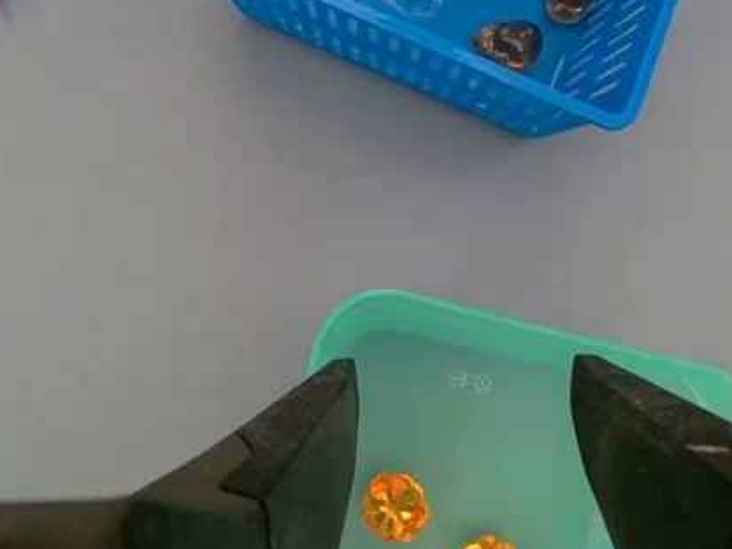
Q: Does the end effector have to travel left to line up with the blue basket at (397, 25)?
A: Yes
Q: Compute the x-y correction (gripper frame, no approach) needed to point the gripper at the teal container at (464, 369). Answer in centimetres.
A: It's 1.0 cm to the right and 4.4 cm down.
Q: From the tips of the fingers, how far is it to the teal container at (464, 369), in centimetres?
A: 10.6 cm.
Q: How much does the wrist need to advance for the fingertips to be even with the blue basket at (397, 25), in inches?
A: That'd be 3.4 in.
